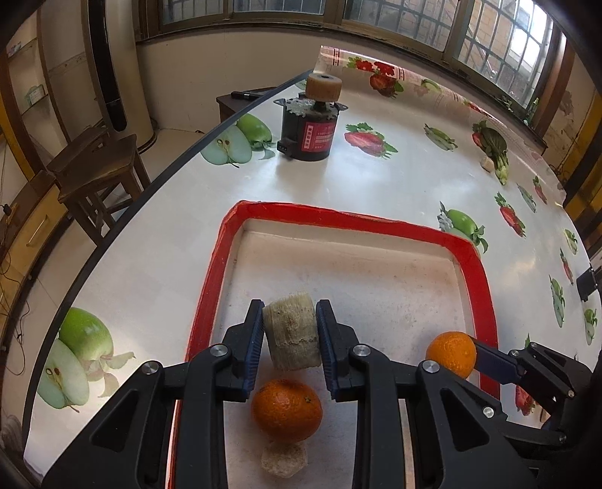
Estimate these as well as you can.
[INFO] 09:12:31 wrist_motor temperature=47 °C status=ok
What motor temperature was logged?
47 °C
I'd like the distance from the camera to the loose orange seen at (286, 409). Round it. Answer in a sentence.
It's 9 centimetres away.
What is the depth value of the red-rimmed tray seen at (350, 220)? Round it. Tell me briefly.
Roughly 16 centimetres.
What's the distance to the surface at (143, 303) from the camera position? Round it. Tell me briefly.
About 13 centimetres from the camera.
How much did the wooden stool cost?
I can't tell the stool's price from a photo.
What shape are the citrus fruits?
Round, like balls.
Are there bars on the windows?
Yes, bars can be seen across the windows.
In this picture, how far from the camera is the surface at (202, 270)? Round it. Tell me briefly.
15 centimetres or so.
